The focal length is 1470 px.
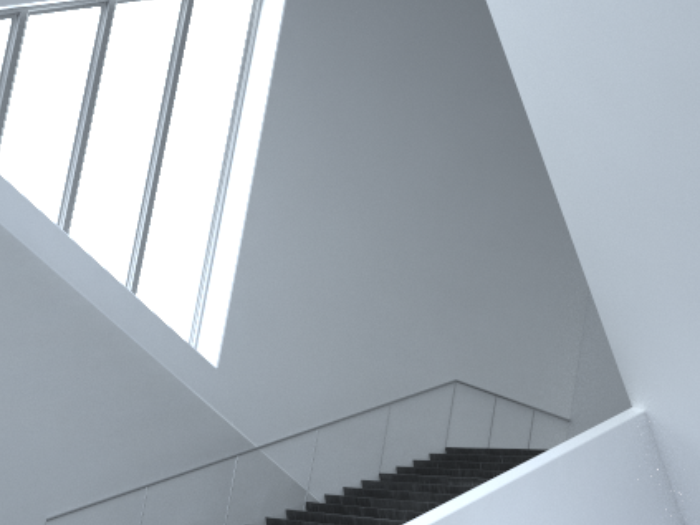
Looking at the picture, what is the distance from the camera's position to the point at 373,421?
2243 centimetres

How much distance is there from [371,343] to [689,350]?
772cm

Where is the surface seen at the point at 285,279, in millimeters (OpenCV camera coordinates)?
(-932, 241, 21087)

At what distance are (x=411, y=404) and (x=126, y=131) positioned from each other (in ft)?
21.5

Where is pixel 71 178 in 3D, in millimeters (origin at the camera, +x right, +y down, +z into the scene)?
(-3607, -1092, 18957)

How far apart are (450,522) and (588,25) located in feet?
15.3

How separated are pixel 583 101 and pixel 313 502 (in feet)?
29.7

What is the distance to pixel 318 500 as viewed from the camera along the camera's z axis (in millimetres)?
21491

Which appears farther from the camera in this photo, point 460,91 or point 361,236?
point 460,91

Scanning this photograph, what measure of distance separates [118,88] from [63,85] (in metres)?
0.90

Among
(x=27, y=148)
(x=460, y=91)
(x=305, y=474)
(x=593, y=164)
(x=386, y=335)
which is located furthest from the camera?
(x=460, y=91)

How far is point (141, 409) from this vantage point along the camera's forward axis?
19068mm

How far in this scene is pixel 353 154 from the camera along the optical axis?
72.9 feet

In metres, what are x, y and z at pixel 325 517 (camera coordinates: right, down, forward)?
(-0.34, 3.51, 20.07)

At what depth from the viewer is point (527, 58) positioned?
14.4 metres

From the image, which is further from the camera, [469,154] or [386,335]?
[469,154]

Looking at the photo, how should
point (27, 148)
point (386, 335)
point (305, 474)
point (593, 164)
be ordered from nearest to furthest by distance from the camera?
1. point (593, 164)
2. point (27, 148)
3. point (305, 474)
4. point (386, 335)

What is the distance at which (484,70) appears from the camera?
24.6 metres

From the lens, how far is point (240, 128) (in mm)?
21105

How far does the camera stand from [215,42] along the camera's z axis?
21025 millimetres

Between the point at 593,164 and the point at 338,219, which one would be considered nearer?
the point at 593,164

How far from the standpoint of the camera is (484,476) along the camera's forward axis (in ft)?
68.6

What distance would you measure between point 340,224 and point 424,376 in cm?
306
